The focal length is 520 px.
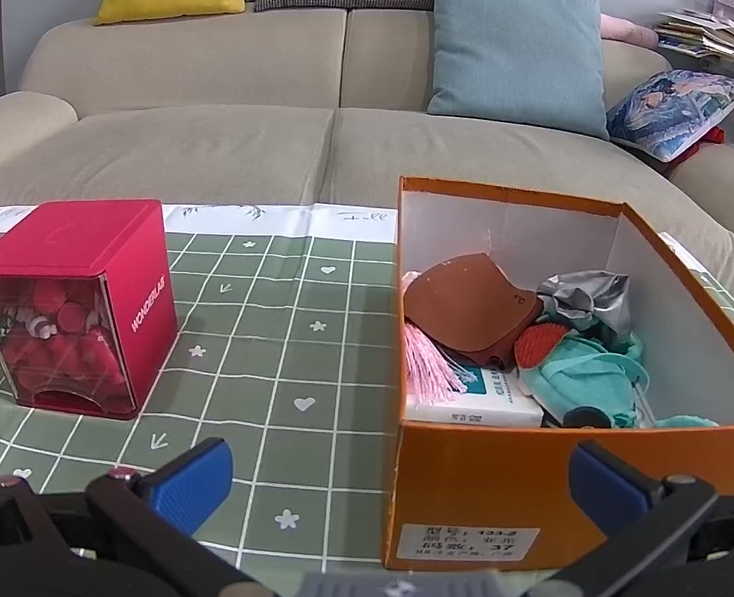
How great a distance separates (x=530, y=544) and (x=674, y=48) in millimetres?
1483

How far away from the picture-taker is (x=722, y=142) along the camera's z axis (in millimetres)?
1005

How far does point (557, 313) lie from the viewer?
15.13 inches

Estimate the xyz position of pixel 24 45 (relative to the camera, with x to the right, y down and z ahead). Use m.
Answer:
(-1.155, -0.847, 1.332)

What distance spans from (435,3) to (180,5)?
2.128 ft

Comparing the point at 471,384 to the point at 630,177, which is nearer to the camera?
the point at 471,384

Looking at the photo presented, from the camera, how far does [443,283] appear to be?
39.8cm

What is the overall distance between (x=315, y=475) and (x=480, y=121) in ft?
3.083

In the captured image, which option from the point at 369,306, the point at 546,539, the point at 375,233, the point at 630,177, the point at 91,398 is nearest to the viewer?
the point at 546,539

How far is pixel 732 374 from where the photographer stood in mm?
257

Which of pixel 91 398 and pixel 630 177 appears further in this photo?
pixel 630 177

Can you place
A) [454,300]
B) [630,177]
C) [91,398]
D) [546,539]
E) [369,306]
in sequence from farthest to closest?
[630,177]
[369,306]
[454,300]
[91,398]
[546,539]

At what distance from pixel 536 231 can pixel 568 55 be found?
34.61 inches

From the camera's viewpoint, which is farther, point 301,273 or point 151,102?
point 151,102

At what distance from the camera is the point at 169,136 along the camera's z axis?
0.901 meters

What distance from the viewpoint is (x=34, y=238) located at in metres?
0.312

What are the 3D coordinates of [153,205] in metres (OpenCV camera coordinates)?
(-0.155, -0.068, 0.358)

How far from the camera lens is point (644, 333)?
14.71 inches

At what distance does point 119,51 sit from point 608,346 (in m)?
1.367

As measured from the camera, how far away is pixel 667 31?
122.2 cm

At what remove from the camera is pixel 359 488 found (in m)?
0.300

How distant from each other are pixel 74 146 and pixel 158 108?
0.279 m

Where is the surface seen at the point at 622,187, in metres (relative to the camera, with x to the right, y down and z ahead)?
(0.429, -0.192, 0.803)
